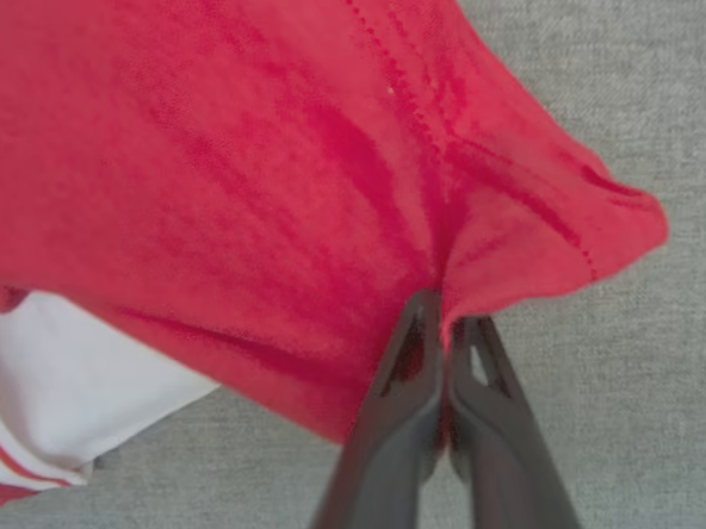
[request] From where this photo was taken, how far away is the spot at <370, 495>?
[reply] 6.5 centimetres.
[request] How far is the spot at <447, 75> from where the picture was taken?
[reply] 11.4 centimetres.
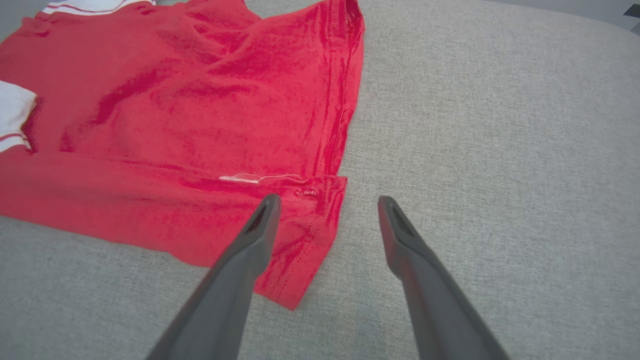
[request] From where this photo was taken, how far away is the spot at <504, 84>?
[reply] 21.4 centimetres.
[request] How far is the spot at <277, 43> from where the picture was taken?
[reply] 21.3 centimetres.
